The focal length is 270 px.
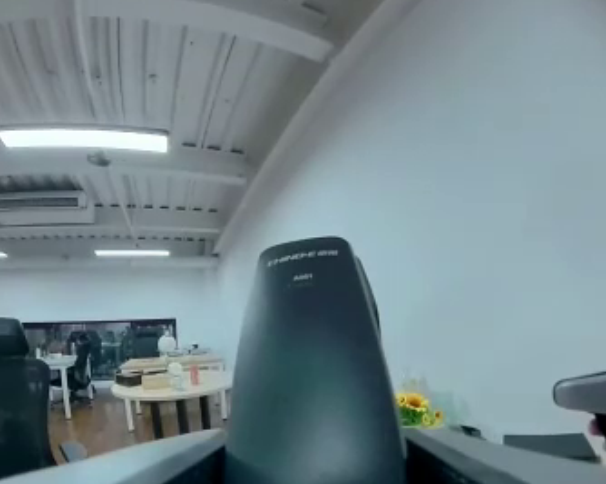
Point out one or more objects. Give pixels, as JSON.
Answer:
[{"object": "handset", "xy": [316, 387]}]

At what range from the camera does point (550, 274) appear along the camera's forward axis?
56.9 cm

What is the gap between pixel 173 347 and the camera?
6.188 feet

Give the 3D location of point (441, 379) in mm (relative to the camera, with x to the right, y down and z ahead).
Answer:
(498, 476, 817)

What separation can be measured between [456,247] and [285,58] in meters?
1.864

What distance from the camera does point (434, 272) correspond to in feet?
3.081

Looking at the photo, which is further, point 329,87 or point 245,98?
point 245,98

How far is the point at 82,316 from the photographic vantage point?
12.456 feet

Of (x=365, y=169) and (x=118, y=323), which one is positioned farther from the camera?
(x=118, y=323)

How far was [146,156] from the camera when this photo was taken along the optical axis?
263.4cm

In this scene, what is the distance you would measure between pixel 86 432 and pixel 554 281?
13.040 feet

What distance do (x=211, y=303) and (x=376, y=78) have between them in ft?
14.295

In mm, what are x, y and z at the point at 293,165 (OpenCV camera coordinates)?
(-83, -628, 2281)

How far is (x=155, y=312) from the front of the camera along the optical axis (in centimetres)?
433.9

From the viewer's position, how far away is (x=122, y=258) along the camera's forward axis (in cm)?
429.0

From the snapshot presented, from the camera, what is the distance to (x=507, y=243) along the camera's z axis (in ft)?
2.307

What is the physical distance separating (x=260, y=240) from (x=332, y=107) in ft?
5.105

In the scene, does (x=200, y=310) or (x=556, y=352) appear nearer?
(x=556, y=352)
